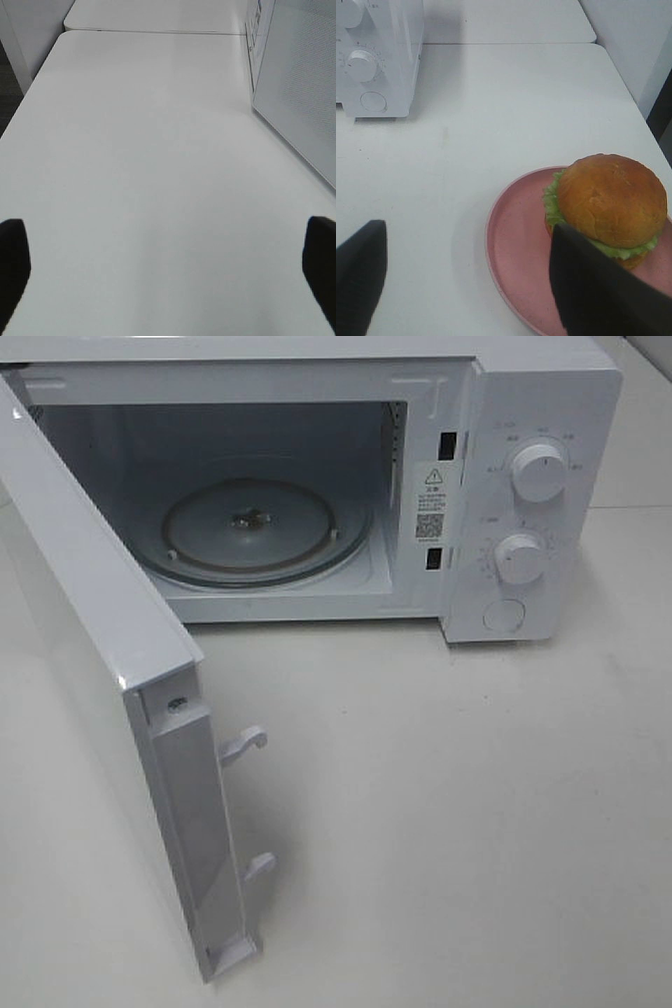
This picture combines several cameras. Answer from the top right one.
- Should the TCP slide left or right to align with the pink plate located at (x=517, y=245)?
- right
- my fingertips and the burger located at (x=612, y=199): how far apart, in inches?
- about 8.5 in
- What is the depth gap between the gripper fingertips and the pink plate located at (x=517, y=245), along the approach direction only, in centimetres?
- about 20.1 cm
